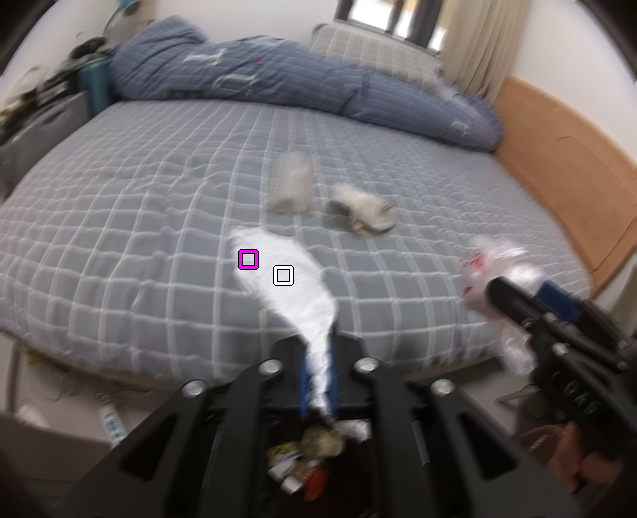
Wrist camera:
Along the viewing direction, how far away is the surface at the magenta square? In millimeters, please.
120 millimetres.

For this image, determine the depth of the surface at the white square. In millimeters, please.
115 millimetres.

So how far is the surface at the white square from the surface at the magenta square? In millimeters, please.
21 millimetres.

